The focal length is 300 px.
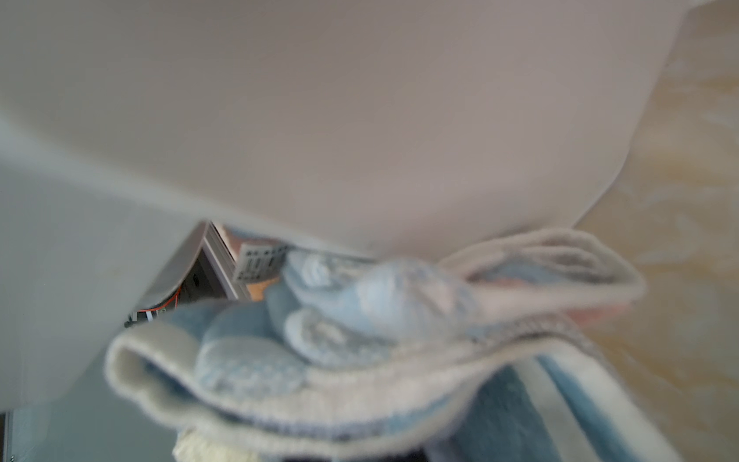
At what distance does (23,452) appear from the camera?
1.480ft

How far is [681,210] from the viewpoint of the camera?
13.7cm

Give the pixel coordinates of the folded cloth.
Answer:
(349, 357)

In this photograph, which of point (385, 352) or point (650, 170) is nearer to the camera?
point (385, 352)

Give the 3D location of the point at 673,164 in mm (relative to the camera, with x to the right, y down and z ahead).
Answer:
(136, -28, 140)

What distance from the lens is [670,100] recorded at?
0.469ft

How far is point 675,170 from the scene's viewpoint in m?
0.140

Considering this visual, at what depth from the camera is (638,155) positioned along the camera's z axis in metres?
0.146

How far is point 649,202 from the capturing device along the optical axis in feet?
0.466

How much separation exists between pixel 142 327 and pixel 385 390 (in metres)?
0.049

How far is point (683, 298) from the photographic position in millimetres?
133

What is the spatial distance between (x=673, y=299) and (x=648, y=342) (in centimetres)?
1.9

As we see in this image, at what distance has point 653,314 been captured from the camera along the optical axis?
0.449 feet

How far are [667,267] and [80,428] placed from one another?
602 millimetres

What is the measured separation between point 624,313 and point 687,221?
4.5 cm

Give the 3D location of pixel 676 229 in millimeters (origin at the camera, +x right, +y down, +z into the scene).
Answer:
(132, -1, 137)
